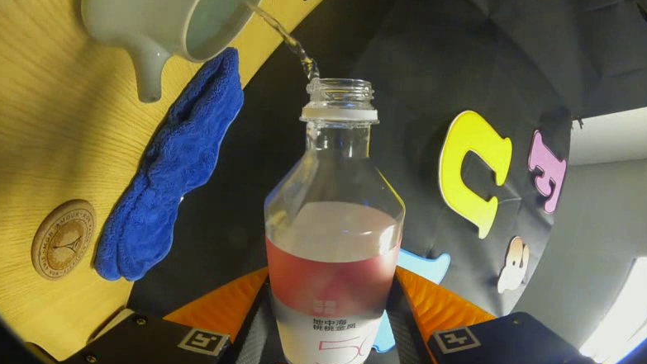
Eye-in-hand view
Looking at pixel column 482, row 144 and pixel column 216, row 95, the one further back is pixel column 482, row 144.
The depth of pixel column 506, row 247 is 70.0 cm.
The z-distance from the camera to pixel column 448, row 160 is 57.7 cm.
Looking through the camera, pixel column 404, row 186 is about 56.2 cm away.
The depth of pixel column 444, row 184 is 57.1 cm.
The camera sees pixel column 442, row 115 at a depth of 60.8 cm.
